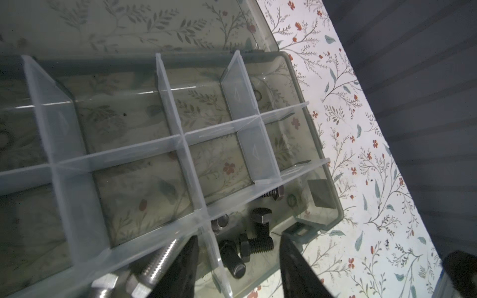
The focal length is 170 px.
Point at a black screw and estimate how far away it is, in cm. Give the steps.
Pixel: (234, 264)
Edges: (223, 240), (240, 277)
Apparent size = √((240 - 223)² + (277 - 240)²) = 41 px
True size ≈ 3.6 cm
Distance = focal length × true size / apparent size = 170 × 3.6 / 41 = 14.9 cm
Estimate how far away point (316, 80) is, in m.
0.294
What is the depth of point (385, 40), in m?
0.330
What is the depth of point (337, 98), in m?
0.308
